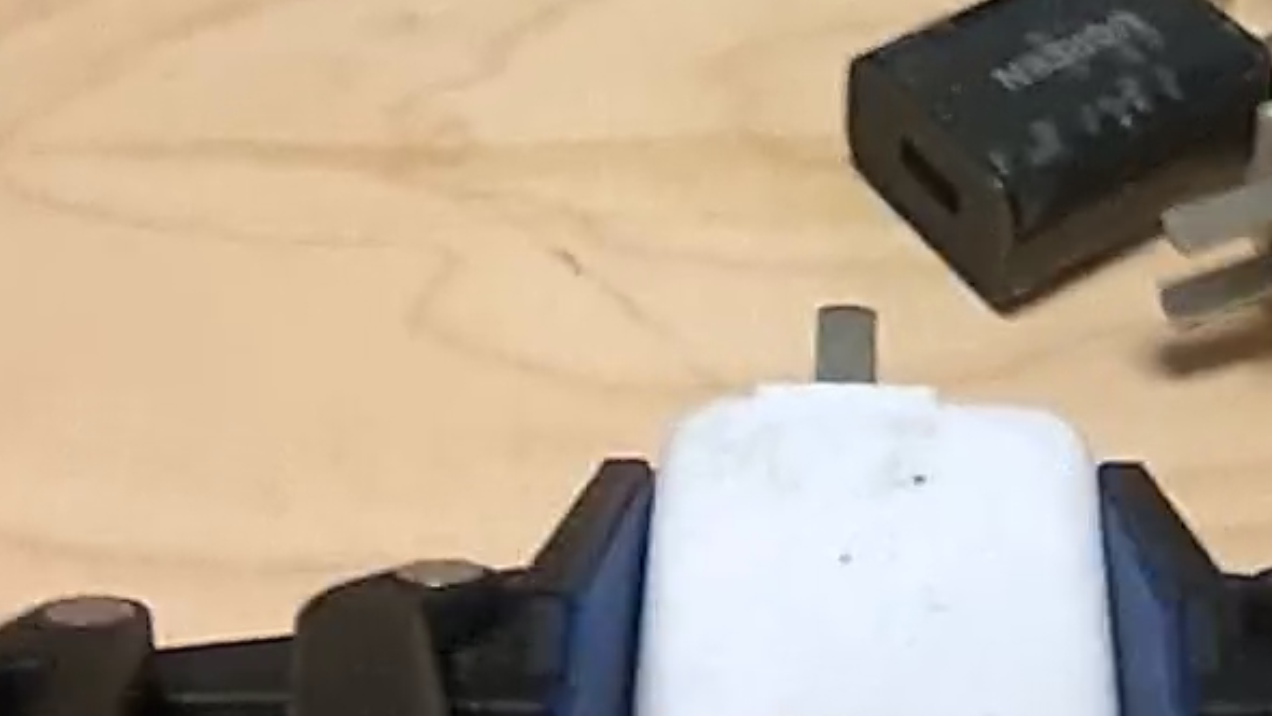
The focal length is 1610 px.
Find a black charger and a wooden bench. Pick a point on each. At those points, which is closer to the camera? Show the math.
Black charger: pixel (1055, 115), depth ≈ 19.5 cm
Wooden bench: pixel (365, 72), depth ≈ 23.1 cm
Compare the depths: 19.5 < 23.1
Closer to the camera: black charger
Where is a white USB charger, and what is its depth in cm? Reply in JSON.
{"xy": [876, 622], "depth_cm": 12.9}
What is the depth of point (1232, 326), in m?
0.200
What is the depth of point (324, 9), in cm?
24.1
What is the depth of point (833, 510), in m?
0.137
